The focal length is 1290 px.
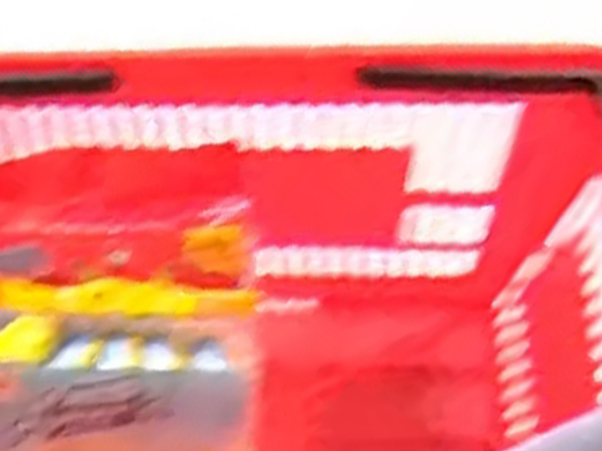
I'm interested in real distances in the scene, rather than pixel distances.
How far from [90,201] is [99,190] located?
0.01 meters

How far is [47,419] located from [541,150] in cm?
34.2

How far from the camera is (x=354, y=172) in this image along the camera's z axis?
854mm

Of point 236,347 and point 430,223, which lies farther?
point 430,223

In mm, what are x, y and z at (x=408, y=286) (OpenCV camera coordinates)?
(77, 45, 959)

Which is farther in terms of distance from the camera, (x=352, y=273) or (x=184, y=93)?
(x=352, y=273)

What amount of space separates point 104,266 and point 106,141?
3.14 inches

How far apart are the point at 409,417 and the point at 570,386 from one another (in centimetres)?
13.3

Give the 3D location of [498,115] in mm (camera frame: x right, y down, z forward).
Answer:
(116, -65, 789)

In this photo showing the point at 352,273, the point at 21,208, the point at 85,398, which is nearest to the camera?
the point at 85,398

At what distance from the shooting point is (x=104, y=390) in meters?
0.75

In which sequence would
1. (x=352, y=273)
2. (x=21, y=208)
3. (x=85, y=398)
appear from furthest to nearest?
(x=352, y=273), (x=21, y=208), (x=85, y=398)

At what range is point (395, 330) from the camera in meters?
0.96

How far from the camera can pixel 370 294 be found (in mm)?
959

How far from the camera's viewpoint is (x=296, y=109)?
0.79m

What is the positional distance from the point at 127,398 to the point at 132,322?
5.5 centimetres

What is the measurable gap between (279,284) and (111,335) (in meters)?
0.19

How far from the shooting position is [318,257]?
3.080 feet

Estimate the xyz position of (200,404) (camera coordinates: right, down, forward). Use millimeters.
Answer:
(-59, 106, 763)

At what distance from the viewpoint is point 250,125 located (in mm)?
802

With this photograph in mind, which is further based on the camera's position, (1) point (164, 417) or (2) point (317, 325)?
(2) point (317, 325)

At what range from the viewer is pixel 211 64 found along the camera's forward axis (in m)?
0.77

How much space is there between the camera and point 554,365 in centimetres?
87.0
